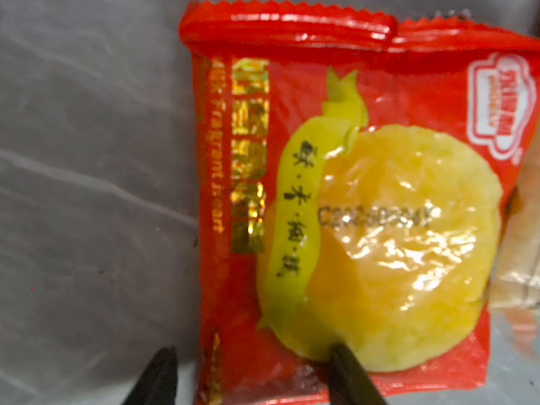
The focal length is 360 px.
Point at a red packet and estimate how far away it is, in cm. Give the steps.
Location: (367, 119)
Edge pixels: (200, 218), (503, 209)
Size in pixels = sqrt((503 - 200)^2 + (218 - 209)^2) = 303 px
Actual size: about 7.1 cm
Depth = focal length * actual size / size in pixels = 360 * 7.1 / 303 = 8.4 cm
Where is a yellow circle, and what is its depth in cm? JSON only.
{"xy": [410, 195], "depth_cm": 8.0}
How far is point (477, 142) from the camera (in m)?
0.080
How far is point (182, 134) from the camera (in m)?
0.087
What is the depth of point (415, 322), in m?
0.088
